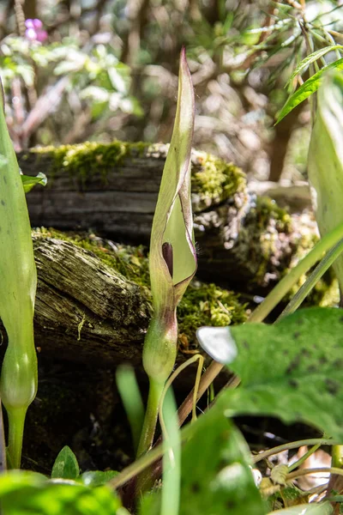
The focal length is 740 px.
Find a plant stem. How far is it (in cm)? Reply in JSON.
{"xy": [291, 446], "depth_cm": 37.3}
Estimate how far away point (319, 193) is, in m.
0.435
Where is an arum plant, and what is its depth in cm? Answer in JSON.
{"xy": [169, 252], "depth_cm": 40.6}
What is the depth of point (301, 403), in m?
0.292
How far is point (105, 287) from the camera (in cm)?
45.1
